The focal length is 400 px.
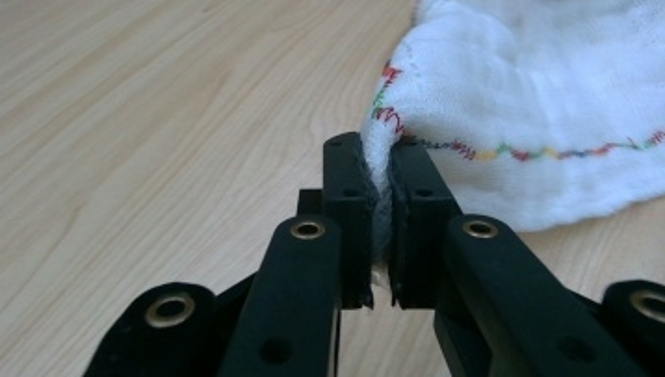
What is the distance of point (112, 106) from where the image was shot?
24.3 centimetres

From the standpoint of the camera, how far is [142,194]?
205 millimetres

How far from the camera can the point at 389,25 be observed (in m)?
0.258

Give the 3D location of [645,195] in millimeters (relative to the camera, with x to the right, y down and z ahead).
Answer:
(137, 3, 172)

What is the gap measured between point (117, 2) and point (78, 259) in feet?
0.717

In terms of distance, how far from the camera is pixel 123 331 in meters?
0.058

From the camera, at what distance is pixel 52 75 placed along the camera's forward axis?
0.266 m

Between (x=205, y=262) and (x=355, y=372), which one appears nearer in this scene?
(x=355, y=372)

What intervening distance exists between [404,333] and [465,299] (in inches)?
3.63

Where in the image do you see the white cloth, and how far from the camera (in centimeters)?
[550,77], 20.6 centimeters

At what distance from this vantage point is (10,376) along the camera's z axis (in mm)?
162

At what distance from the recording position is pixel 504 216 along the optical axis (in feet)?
0.526

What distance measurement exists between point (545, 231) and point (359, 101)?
0.114m

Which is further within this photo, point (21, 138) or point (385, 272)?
point (21, 138)

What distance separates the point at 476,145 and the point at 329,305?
0.318 feet

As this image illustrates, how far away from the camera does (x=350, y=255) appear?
8.6cm

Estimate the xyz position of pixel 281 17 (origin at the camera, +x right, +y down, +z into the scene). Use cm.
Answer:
(-3.5, -11.8, 27.6)

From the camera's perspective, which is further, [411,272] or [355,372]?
[355,372]
